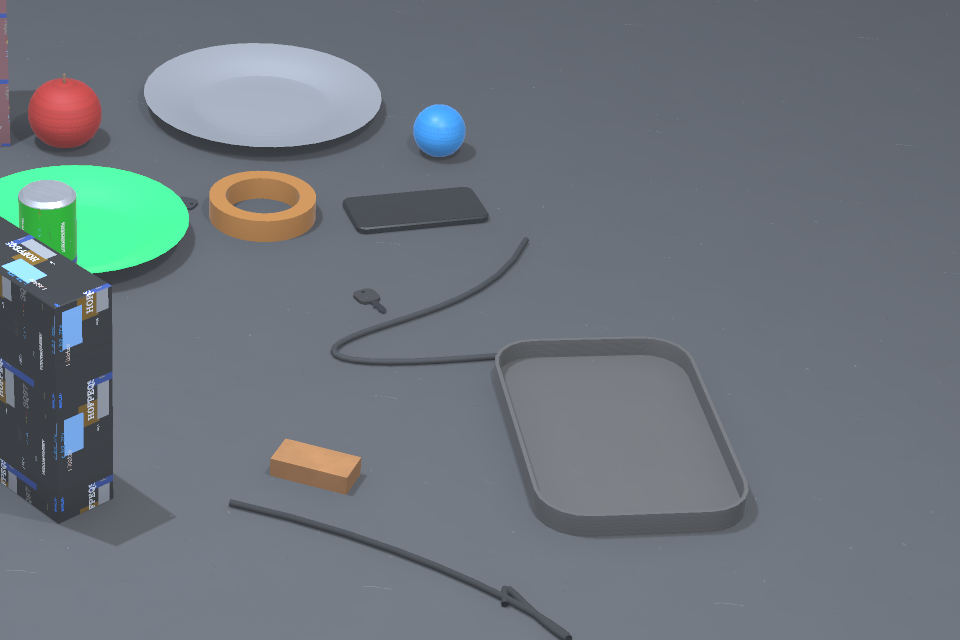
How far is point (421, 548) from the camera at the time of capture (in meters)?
2.102

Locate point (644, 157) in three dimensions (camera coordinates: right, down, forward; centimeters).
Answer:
(18.1, -17.8, 275.3)

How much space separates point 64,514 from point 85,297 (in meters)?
0.203

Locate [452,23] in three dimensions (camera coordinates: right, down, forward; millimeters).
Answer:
(-33, -358, 3024)

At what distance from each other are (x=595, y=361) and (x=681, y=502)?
0.771 ft

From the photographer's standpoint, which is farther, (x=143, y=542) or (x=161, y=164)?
(x=161, y=164)

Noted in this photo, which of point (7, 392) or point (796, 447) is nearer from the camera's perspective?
point (7, 392)

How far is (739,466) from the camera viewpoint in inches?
86.71

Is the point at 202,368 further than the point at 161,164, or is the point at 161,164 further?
the point at 161,164

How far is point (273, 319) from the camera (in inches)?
94.61

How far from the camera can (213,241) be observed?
2.525 metres

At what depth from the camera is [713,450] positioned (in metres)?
2.255

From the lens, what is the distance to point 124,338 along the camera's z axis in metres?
2.355

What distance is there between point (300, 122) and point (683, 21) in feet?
1.867

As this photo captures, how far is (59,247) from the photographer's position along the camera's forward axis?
7.599 ft

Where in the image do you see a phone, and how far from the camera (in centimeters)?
[415,210], 259.4 centimeters

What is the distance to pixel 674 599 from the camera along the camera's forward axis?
206.5 centimetres

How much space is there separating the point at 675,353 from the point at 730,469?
186 mm
